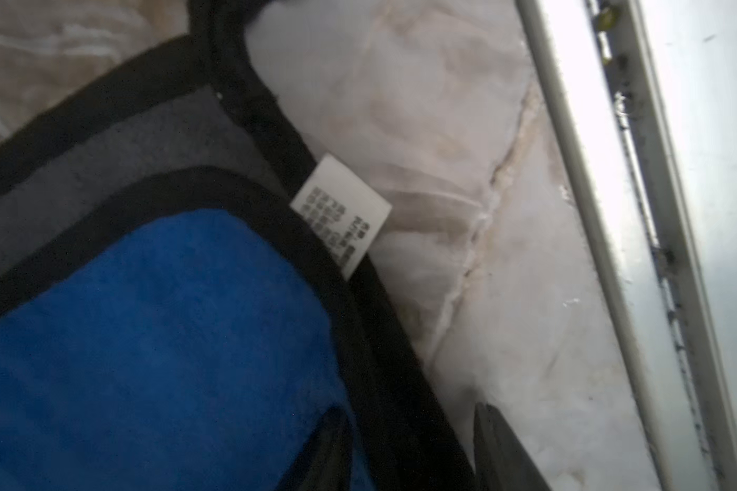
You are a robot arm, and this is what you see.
Would a leftward swipe starting at the metal rail at pixel (680, 169), as seen by the camera, head toward the white label at pixel (339, 211)?
yes
In standard pixel coordinates, does the white label at pixel (339, 211) have a larger x-coordinate than the metal rail at pixel (680, 169)?
no
